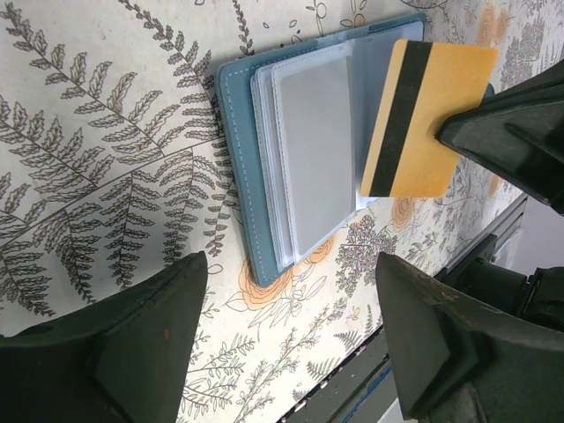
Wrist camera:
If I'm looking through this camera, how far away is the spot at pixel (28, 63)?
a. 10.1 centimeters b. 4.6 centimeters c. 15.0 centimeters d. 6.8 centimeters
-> a.
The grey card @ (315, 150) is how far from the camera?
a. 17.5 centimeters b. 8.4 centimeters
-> a.
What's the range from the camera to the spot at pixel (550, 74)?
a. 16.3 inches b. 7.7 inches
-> b.
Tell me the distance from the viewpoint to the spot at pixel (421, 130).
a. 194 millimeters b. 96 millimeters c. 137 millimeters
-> a.
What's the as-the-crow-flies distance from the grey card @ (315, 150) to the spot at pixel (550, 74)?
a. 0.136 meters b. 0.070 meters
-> a.
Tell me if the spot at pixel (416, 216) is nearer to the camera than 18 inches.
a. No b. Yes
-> b.
